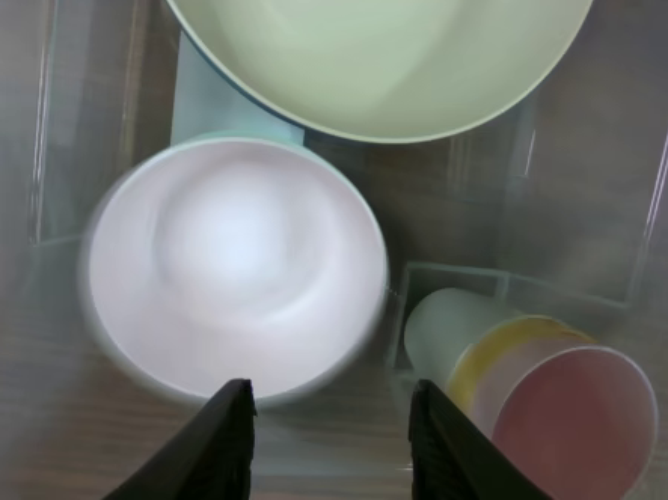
distance left right from fingers to the container seen at (594, 198)? Answer: right: 17.2 cm
